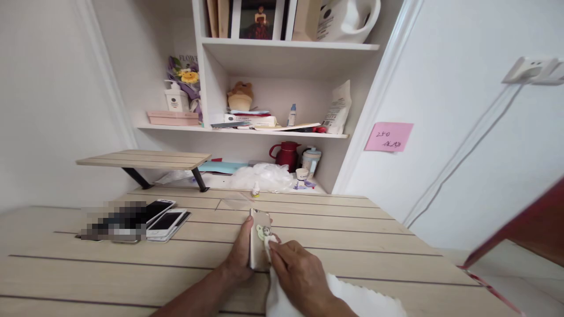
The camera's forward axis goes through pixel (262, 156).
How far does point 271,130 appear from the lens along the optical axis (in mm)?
539

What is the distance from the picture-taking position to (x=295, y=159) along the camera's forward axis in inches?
33.35

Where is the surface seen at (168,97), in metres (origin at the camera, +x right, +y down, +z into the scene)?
(-0.457, -0.379, 0.677)

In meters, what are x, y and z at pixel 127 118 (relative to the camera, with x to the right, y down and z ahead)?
(-0.512, -0.186, 0.529)

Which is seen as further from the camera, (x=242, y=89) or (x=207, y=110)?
(x=242, y=89)

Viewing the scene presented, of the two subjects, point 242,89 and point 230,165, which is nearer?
point 242,89

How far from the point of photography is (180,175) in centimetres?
74.6

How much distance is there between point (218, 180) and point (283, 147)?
438 mm

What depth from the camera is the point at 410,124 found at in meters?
0.506

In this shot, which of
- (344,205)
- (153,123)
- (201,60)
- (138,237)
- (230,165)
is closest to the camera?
(138,237)

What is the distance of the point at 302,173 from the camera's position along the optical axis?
77.3 centimetres

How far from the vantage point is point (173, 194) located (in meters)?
0.567

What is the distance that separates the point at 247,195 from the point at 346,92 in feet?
2.081

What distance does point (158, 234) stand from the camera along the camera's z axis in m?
0.354

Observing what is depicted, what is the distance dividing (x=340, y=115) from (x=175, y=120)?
0.663 metres

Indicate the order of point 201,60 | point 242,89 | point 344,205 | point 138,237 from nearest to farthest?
1. point 138,237
2. point 201,60
3. point 344,205
4. point 242,89

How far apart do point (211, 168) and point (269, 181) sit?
0.400 metres

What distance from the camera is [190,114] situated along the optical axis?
2.217ft

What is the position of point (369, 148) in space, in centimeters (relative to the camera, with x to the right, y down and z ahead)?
(41.5, -4.0, 53.7)

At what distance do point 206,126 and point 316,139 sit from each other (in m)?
0.651

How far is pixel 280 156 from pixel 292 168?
0.394 feet

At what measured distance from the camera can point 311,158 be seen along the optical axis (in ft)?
2.473

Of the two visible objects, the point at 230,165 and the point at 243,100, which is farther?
the point at 230,165
